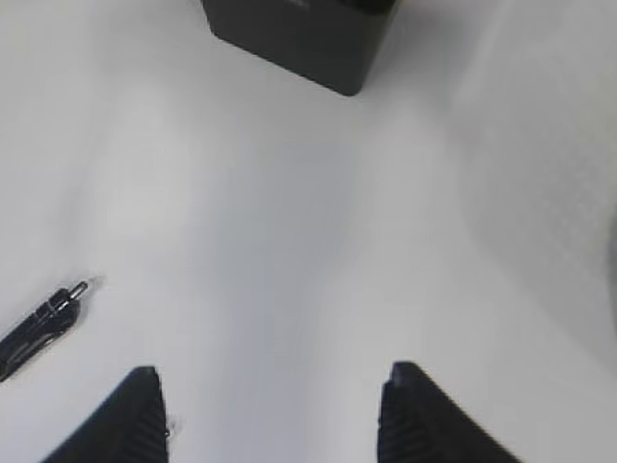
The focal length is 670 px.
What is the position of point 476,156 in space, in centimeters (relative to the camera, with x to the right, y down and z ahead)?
(7.4, -3.3, 30.3)

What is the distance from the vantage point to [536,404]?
0.298 meters

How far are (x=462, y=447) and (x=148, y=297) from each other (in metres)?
0.230

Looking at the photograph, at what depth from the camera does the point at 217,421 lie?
0.975 feet

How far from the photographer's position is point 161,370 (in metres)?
0.298

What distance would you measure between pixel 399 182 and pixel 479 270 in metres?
0.052

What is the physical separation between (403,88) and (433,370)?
12.6cm

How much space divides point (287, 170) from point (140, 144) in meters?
0.068

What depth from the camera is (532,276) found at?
0.985 feet

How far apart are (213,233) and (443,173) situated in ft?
0.348

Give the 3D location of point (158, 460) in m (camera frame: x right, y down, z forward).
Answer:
(-0.024, 0.037, 0.107)

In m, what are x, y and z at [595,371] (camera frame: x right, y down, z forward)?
(0.124, 0.061, 0.298)

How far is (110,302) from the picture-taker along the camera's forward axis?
11.78 inches

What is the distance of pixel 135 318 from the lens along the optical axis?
0.299 metres

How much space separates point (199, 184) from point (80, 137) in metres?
0.058

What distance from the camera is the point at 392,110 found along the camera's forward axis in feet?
0.998

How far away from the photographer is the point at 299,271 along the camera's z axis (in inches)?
11.82

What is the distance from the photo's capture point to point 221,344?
0.299m
